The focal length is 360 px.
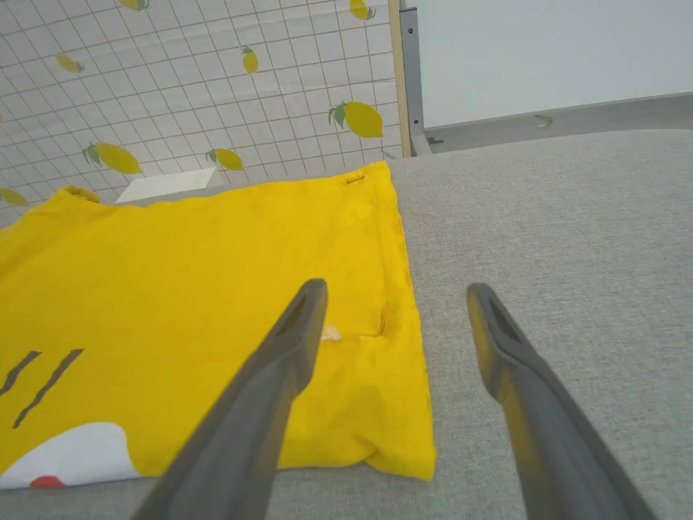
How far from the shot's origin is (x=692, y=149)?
290 mm

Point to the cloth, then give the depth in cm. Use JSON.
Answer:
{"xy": [175, 318], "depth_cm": 23.9}

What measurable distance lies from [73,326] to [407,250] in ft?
0.75

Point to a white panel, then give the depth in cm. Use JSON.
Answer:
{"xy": [608, 50], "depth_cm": 84.3}

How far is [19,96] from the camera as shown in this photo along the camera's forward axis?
2.595 feet

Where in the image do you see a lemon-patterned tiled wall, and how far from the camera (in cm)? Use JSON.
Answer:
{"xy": [139, 80], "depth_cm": 76.6}

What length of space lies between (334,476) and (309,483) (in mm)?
11

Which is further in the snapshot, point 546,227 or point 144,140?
point 144,140

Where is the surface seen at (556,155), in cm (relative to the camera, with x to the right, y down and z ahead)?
(19.7, -9.8, 31.3)

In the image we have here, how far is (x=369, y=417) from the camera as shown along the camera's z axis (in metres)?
0.16

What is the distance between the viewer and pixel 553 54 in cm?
85.6

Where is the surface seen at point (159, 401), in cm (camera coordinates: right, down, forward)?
(-9.9, 7.5, 19.8)

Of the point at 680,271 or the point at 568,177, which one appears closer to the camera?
the point at 680,271

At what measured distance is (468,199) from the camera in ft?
0.92

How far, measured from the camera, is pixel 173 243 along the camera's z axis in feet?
1.00

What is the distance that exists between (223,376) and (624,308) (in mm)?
226

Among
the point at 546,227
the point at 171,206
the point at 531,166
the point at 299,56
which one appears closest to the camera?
the point at 546,227

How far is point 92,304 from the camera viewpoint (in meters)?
0.27

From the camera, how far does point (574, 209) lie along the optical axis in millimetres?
248

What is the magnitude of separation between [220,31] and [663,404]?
0.84m
